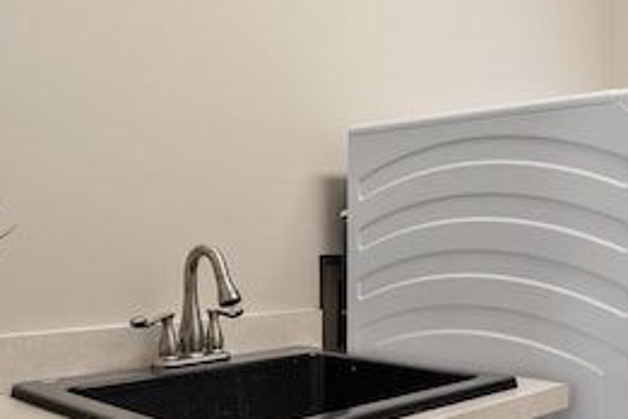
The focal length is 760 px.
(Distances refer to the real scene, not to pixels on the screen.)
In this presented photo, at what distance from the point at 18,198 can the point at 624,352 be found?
1.10 meters

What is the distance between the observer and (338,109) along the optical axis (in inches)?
76.7

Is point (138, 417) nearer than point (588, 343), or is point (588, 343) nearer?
point (138, 417)

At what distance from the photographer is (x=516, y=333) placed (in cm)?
143

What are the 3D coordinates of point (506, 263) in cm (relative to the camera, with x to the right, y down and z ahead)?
(37, 11, 145)

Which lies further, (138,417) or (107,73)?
(107,73)

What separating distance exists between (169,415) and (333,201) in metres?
0.73

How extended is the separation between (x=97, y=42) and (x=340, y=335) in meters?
0.86

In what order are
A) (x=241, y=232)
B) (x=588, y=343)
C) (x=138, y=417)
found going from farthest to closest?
(x=241, y=232) > (x=588, y=343) > (x=138, y=417)

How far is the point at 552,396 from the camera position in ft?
4.21

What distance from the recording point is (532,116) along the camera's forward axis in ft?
4.63

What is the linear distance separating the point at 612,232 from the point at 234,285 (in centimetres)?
74

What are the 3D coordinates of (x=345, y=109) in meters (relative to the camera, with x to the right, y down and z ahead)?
(0.08, -0.25, 1.97)

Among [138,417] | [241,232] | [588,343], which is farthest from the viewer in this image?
[241,232]

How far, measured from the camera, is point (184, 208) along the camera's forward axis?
1.61 m

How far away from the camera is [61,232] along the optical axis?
143 centimetres

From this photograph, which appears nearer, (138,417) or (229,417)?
(138,417)

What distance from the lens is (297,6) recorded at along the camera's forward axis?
187 centimetres

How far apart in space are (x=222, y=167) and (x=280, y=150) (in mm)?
177

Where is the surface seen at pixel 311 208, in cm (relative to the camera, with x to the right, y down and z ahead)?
(0, 0, 187)

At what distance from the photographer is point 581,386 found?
4.40ft

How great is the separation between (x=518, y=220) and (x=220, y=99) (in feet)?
2.28

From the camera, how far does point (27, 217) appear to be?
4.55 ft
